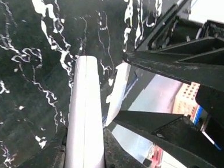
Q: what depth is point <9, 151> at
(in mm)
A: Point <9, 151> lies at roughly 251 millimetres from the camera.
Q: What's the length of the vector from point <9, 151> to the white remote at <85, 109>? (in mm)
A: Point <9, 151> and the white remote at <85, 109> are 169 millimetres apart.
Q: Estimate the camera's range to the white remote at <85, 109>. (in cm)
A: From where the picture was taken, the white remote at <85, 109> is about 12.5 centimetres away.
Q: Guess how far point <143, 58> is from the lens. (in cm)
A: Point <143, 58> appears at a camera distance of 18.8 centimetres.
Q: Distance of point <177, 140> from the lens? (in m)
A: Point <177, 140> is at a depth of 0.201 metres.
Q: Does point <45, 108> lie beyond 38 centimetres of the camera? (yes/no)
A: No
